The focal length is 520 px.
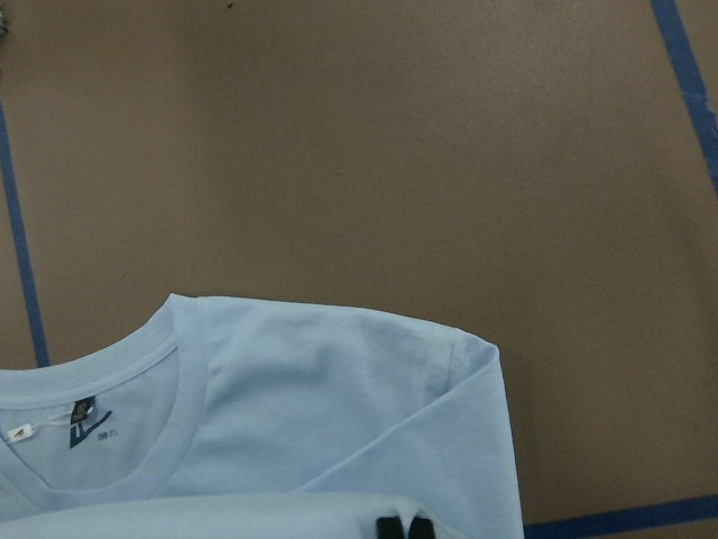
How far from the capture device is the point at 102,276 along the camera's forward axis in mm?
328

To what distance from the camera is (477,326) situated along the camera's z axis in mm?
264

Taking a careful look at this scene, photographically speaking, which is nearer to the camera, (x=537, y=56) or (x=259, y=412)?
(x=537, y=56)

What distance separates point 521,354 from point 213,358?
6.68 inches

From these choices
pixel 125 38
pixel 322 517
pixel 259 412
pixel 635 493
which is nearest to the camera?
pixel 322 517

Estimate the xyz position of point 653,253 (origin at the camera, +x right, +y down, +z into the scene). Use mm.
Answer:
(137, -7, 243)

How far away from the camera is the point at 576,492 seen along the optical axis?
24.6 cm

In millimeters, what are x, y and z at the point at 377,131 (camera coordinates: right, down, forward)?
(9, -74, 283)

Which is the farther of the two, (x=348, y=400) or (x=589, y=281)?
(x=348, y=400)

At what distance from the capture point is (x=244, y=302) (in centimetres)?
29.6

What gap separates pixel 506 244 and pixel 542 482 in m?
0.12

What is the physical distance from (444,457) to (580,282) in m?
0.11

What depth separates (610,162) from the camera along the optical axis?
25.0cm

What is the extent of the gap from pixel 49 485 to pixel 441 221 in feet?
0.97

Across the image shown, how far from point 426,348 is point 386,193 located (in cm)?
8.5

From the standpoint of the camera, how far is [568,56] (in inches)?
10.15

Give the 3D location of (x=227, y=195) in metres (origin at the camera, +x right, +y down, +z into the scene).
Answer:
(-0.079, -0.042, 0.307)

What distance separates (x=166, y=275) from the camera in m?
0.32

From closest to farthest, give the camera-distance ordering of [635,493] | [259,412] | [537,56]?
[635,493] < [537,56] < [259,412]

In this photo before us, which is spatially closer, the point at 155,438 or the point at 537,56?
the point at 537,56

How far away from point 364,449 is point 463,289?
99 mm

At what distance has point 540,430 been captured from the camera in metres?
0.25

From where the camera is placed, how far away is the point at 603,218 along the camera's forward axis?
24.9 centimetres
